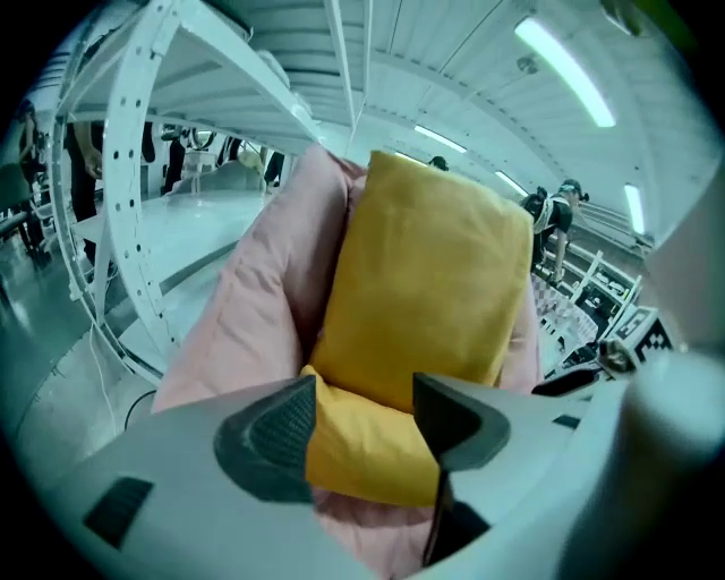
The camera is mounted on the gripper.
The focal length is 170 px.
(1) Tell me how far into the scene the spot at x=221, y=305 sits, measured from the camera.
Solution: About 0.169 meters
(2) Tell me how far into the scene the spot at x=450, y=269 sits, measured from the camera.
Solution: About 0.229 meters
(3) Tell me how far into the scene the spot at x=390, y=280 sits, measured from the camera.
Solution: About 0.223 meters
(4) Tell me how far into the scene the spot at x=369, y=411 sits, measured from the camera.
Solution: About 0.206 meters
(5) Tell me how far into the scene the spot at x=261, y=295 sits, measured from the camera.
Solution: About 0.207 meters
